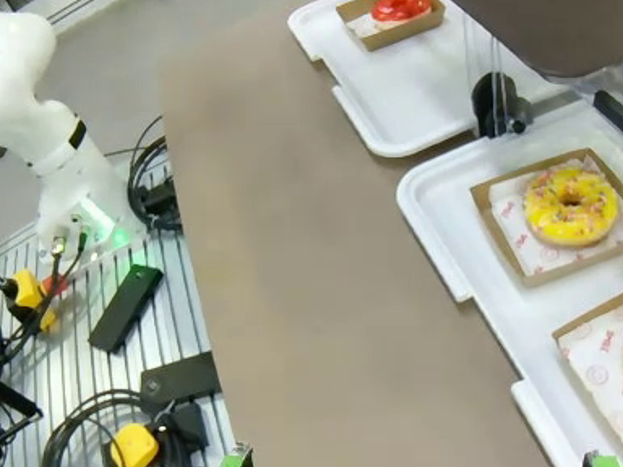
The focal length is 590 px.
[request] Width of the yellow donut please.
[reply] 9.2 cm
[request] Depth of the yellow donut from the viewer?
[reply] 55.7 cm
